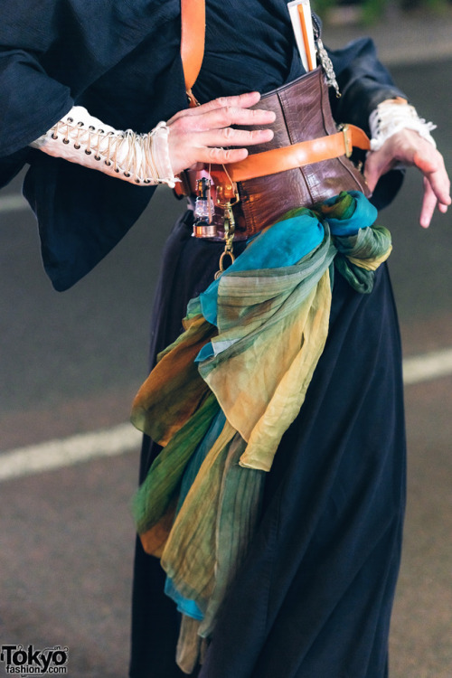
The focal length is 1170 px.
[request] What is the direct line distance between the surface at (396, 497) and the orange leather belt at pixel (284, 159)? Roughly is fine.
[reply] 55 cm
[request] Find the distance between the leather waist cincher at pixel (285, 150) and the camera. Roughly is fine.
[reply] 178 cm
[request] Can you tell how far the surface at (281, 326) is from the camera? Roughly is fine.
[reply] 172 cm
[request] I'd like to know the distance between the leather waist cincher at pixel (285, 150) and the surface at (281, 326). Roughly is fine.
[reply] 27 cm
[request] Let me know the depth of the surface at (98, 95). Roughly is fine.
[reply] 179 cm
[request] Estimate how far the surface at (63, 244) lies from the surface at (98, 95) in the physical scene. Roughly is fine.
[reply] 26 cm
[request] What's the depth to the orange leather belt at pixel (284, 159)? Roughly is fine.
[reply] 178 cm
